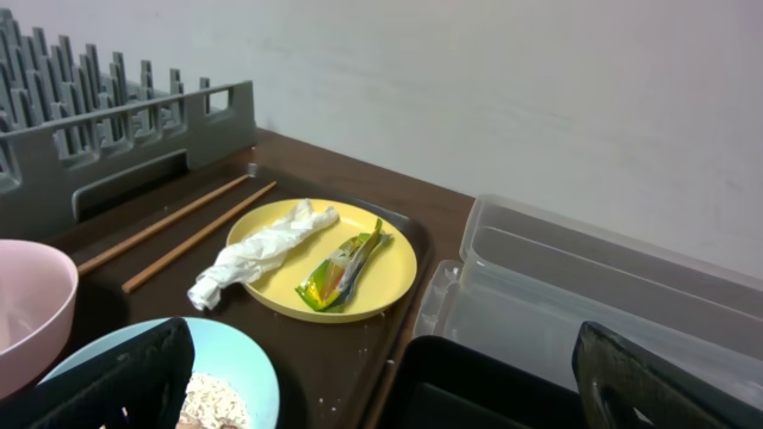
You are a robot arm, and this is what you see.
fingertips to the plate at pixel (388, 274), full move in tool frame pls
In the end effector's own frame, reaching the plate at pixel (388, 274) takes a move of 8 millimeters right, 144 millimeters down and 252 millimeters forward.

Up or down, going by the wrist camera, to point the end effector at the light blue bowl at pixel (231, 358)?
Head down to aim at the light blue bowl at pixel (231, 358).

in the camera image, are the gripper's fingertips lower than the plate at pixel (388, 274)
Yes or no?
Yes.

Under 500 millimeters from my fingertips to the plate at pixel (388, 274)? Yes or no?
yes

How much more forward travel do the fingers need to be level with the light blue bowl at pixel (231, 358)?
113 millimeters ahead.

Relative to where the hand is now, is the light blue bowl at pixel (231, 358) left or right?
Should be left.

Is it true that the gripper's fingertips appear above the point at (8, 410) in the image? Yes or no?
Yes.

